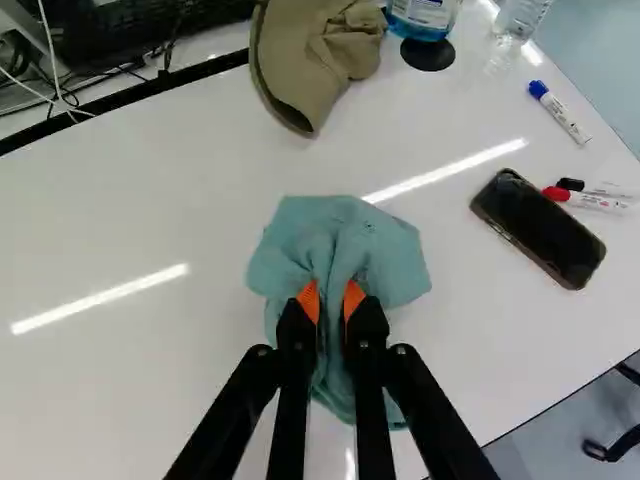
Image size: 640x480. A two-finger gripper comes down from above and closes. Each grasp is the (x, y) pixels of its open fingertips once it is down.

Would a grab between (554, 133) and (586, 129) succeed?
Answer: Yes

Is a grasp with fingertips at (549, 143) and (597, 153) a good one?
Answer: No

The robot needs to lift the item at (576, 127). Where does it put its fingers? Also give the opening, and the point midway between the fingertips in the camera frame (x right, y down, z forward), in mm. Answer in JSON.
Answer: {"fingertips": [[540, 118], [571, 109]], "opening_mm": 60, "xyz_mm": [341, -202, 349]}

